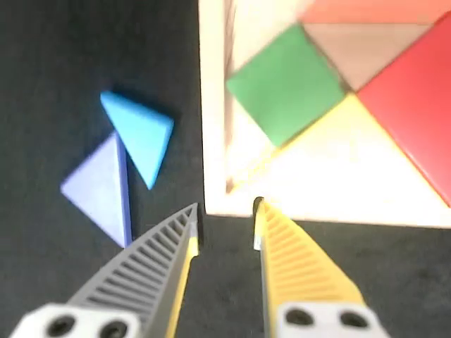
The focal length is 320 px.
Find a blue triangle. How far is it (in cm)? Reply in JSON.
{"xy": [141, 130], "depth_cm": 14.6}
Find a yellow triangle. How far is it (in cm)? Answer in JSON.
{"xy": [339, 170], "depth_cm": 14.6}
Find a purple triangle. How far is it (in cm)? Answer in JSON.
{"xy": [101, 186], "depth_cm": 16.2}
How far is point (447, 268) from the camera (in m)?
0.161
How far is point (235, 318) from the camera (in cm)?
19.3
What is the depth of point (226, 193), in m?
0.157
